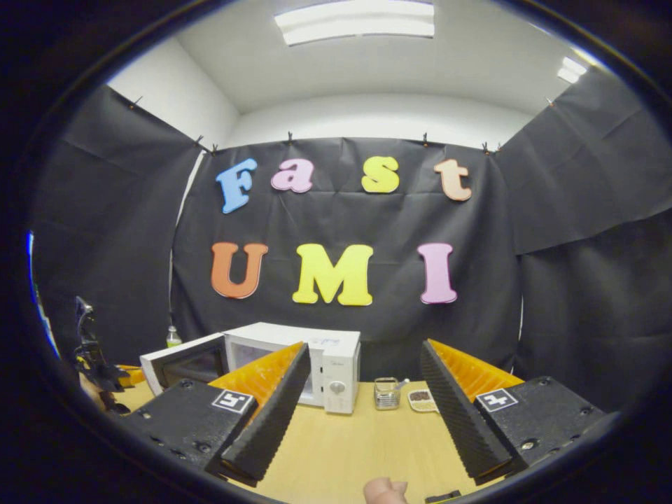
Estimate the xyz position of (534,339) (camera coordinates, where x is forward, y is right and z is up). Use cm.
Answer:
(57.8, 80.2, -40.5)

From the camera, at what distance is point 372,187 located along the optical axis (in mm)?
1025

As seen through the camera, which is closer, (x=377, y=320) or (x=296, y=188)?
(x=377, y=320)

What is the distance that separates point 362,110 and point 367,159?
99.9cm

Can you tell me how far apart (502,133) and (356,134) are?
51.58 inches

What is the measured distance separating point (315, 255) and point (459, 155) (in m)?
0.981

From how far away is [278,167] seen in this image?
1147mm

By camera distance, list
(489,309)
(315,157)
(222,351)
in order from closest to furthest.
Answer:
(222,351) < (489,309) < (315,157)

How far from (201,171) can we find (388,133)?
4.000 ft

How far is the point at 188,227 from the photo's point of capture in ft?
3.595

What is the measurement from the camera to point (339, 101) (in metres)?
1.677

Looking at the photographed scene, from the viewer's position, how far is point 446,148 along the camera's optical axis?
1023 mm

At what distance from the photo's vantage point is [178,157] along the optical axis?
101.1 centimetres

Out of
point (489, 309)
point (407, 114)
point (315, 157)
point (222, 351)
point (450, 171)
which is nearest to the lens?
point (222, 351)

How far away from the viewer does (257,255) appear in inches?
40.39

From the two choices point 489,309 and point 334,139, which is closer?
point 489,309

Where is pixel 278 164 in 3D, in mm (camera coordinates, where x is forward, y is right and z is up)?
(1152, -332, 557)

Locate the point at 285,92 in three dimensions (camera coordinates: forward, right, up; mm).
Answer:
(1706, -565, 1861)

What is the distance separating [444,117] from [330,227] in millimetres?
1520

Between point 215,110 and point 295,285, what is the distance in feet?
6.722

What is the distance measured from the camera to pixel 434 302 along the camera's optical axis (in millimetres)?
821

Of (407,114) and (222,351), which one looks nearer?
(222,351)

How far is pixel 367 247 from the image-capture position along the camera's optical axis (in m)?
0.964
